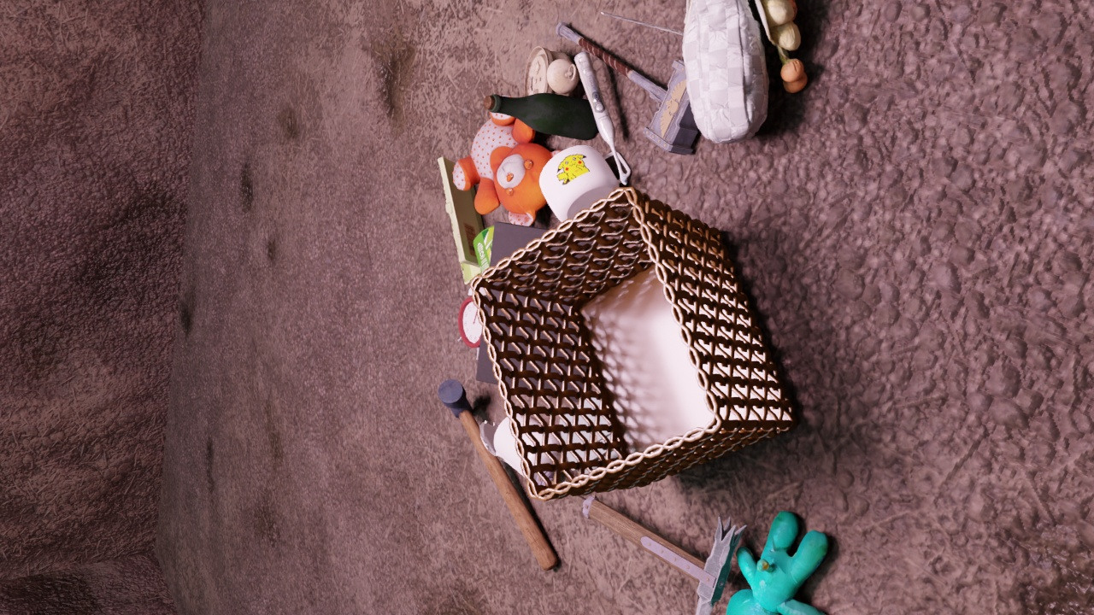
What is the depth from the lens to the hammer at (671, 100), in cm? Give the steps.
Edges: (565, 23), (677, 154)
Real span across the line of sight ≈ 22.4 cm
Apparent span = √((677 − 565)² + (154 − 23)²) = 172 px
Focal length ≈ 780 px
Depth = focal length × real span ÷ apparent span = 780 × 22.4 ÷ 172 = 101.6 cm
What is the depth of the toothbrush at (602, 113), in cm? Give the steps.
Edges: (578, 52), (627, 184)
Real span across the line of sight ≈ 18.3 cm
Apparent span = √((627 − 578)² + (184 − 52)²) = 141 px
Depth = focal length × real span ÷ apparent span = 780 × 18.3 ÷ 141 = 101.2 cm
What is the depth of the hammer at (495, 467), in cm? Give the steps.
Edges: (444, 380), (548, 569)
Real span across the line of sight ≈ 33.5 cm
Apparent span = √((548 − 444)² + (569 − 380)²) = 216 px
Depth = focal length × real span ÷ apparent span = 780 × 33.5 ÷ 216 = 121.0 cm
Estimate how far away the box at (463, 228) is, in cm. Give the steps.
Edges: (442, 156), (472, 278)
Real span across the line of sight ≈ 20.7 cm
Apparent span = √((472 − 442)² + (278 − 156)²) = 126 px
Depth = focal length × real span ÷ apparent span = 780 × 20.7 ÷ 126 = 128.1 cm
